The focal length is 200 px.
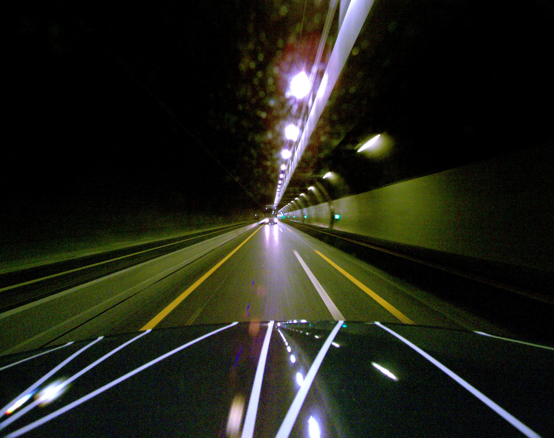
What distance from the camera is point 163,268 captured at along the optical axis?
17.4 feet

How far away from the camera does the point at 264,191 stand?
177 ft

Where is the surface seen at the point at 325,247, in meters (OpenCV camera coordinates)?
(2.43, 1.45, 10.36)

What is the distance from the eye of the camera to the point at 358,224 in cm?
1572

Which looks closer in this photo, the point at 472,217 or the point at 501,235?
the point at 501,235

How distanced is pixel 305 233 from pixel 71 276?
14902 mm

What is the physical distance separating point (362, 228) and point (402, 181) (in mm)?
5694

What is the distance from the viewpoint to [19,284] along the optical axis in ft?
17.9

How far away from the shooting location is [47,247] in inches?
353

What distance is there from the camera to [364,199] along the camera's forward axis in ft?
47.5

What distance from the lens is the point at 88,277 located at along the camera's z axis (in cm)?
608

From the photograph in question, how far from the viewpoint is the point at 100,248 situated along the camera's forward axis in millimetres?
11574

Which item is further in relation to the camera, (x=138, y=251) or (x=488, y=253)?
(x=138, y=251)

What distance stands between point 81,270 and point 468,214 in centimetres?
1325

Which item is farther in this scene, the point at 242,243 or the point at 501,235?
the point at 242,243

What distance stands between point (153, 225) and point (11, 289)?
1282 centimetres

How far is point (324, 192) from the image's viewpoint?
22611mm

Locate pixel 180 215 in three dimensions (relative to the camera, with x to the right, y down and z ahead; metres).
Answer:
(-10.81, -0.43, 22.50)

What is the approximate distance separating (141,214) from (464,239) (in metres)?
19.1

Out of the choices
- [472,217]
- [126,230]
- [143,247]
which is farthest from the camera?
[126,230]

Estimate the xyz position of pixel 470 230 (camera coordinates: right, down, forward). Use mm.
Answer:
(6330, 384, 6881)

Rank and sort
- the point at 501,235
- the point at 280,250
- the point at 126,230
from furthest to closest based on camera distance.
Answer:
the point at 126,230
the point at 280,250
the point at 501,235

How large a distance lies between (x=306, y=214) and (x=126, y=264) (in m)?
34.8
